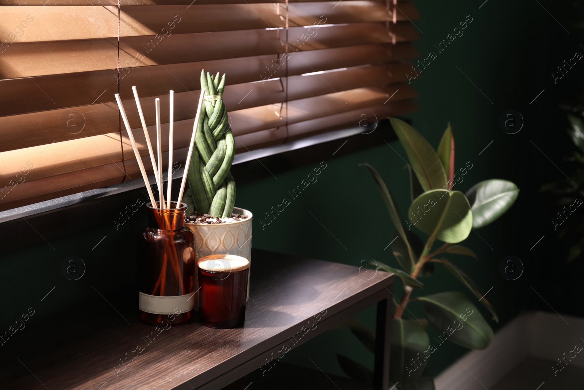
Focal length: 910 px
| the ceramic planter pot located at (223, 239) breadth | 9 cm |
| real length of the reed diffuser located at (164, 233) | 24 cm |
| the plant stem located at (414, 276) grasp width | 1 cm |
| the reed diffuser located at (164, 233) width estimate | 6 cm |
